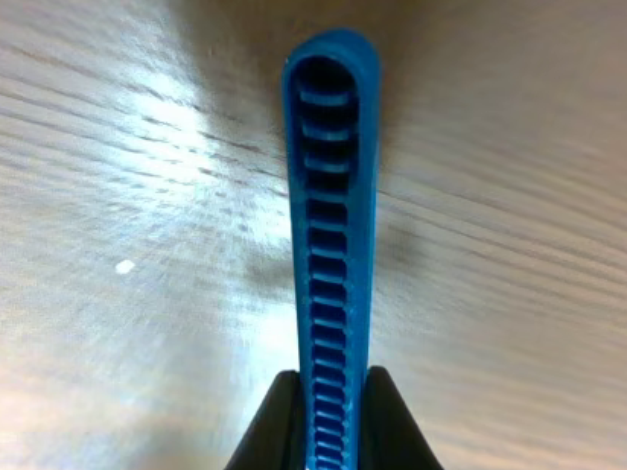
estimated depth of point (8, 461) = 17.6cm
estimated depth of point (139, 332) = 13.7cm
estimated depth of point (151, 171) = 10.7cm
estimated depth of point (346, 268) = 8.6cm
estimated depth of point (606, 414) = 17.1cm
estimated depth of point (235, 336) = 14.0cm
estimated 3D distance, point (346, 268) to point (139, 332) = 7.7cm
